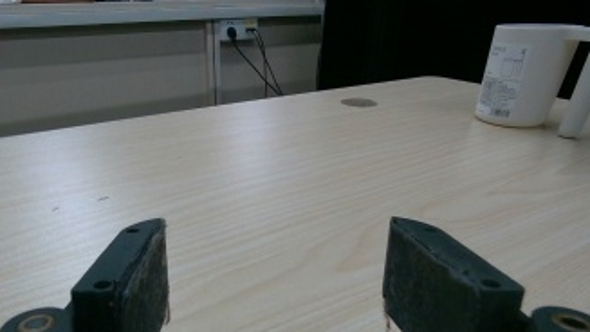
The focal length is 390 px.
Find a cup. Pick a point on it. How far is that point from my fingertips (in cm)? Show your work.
Where the fingertips would meet: at (279, 242), depth ≈ 11.4 cm
Cup: at (533, 49), depth ≈ 38.2 cm
Ahead = object depth - fingertip depth = 38.2 - 11.4 = 26.8 cm
Right of the fingertips ≈ 27.3 cm
Down from the fingertips ≈ -17.2 cm
Straight-line distance = sqrt(ahead^2 + right^2 + down^2) = sqrt(26.8^2 + 27.3^2 + (-17.2)^2) = 41.9 cm
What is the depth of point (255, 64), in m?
1.715
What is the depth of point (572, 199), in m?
0.282
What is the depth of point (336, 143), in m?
0.386
